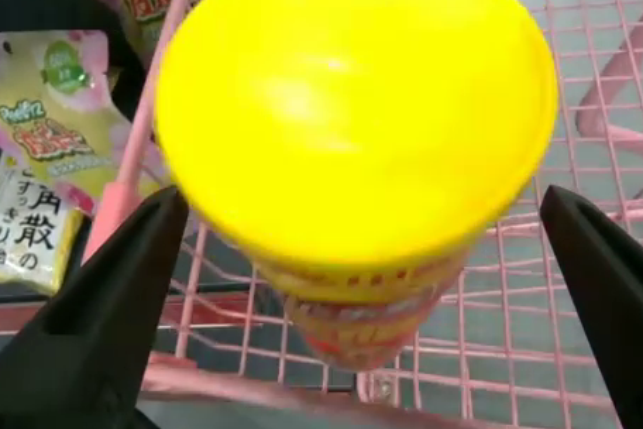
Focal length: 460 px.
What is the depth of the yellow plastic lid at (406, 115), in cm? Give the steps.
Real size ≈ 6.6 cm
Endpoints: (157, 115), (554, 115)
Size in the image = 554 - 157 = 397 px
Distance = focal length * real size / size in the image = 460 * 6.6 / 397 = 7.6 cm
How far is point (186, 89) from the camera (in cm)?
7.9
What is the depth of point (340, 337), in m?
0.137
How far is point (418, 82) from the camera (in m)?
0.075
